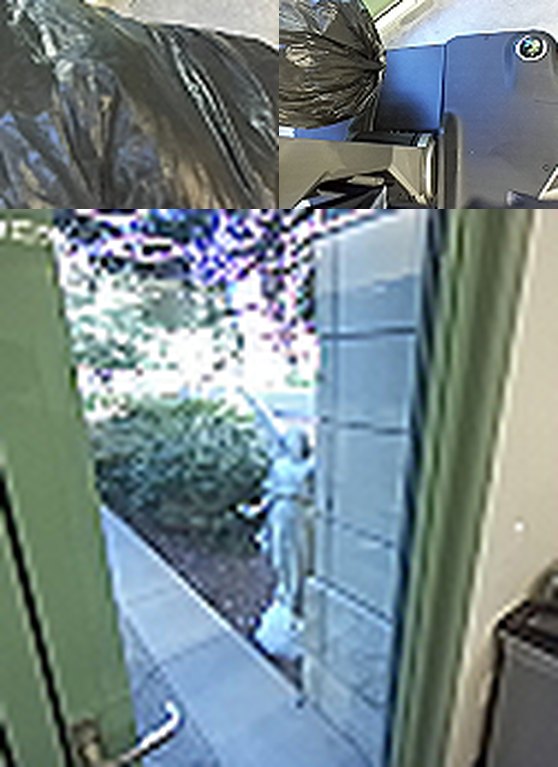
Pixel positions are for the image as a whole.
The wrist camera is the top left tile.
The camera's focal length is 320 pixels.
Report the point-to-point distance between the trash bag at x=134, y=134 and the surface at x=204, y=92. Report lengths in metres. A rough figure will do.
0.04 m.
How far is it from the surface at x=123, y=179 over to the surface at x=273, y=179? Report lengths in metres. A rough figure will do.
0.06 m.
What's the depth of the surface at x=273, y=179 in this frame? Report lengths in metres. A rough figure will do.
0.13 m.
